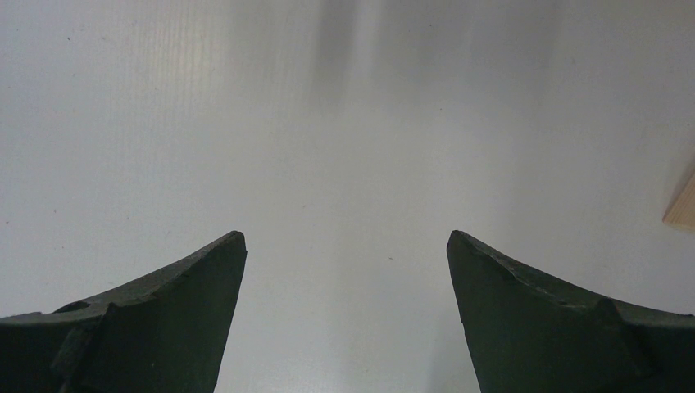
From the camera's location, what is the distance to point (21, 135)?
0.24 m

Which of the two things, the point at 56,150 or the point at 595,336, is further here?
the point at 56,150

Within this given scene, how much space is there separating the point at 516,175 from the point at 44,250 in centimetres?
32.6

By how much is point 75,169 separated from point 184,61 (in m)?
0.11

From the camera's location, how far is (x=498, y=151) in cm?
22.1

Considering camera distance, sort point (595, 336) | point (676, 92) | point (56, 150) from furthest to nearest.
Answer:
point (56, 150), point (676, 92), point (595, 336)

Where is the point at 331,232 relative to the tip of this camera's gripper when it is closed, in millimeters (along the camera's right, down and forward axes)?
(-11, 6, 82)

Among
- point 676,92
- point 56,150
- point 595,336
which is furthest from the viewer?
point 56,150

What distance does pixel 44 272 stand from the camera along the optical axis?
0.815 ft

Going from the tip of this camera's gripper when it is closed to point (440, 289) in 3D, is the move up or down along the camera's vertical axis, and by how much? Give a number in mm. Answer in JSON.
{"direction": "down", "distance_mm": 43}

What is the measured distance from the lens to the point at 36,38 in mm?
238

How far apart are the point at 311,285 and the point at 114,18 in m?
0.22

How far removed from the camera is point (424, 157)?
224 millimetres

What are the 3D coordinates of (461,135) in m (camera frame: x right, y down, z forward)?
(0.069, -0.038, 0.222)

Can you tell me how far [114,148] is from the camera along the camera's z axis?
239mm

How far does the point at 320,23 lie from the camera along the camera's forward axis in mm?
224

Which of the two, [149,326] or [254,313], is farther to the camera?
[254,313]

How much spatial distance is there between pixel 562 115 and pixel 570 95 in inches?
0.50

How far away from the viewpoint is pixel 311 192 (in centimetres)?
23.1

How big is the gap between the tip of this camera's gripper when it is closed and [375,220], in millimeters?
82

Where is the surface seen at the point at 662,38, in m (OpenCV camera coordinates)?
(0.187, -0.094, 0.210)

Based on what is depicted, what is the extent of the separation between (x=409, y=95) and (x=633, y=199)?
0.502 feet

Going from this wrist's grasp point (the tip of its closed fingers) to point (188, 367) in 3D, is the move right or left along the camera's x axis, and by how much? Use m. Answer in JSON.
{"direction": "left", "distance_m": 0.043}

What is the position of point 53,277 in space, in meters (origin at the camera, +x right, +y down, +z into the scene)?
(-0.211, 0.057, 0.248)

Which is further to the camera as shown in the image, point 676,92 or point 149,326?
point 676,92

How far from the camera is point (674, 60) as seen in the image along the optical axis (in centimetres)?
21.0

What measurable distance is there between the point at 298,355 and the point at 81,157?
0.20 m
